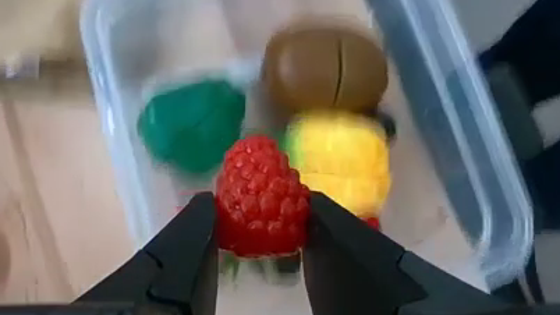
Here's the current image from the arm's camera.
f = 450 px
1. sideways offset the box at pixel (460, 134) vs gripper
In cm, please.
Right by 11 cm.
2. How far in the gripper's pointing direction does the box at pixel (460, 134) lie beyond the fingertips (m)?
0.11 m.
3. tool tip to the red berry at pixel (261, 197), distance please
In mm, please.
13 mm.
